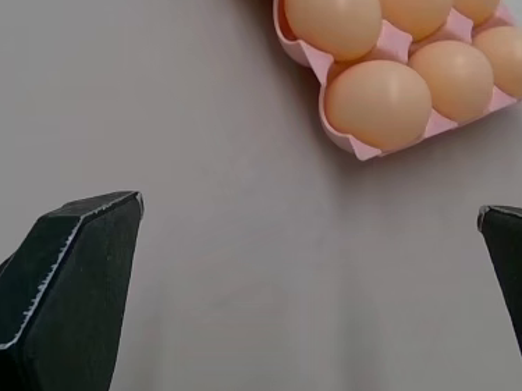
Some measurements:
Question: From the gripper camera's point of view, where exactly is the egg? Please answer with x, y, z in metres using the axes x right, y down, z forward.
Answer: (0.042, -0.033, 0.222)

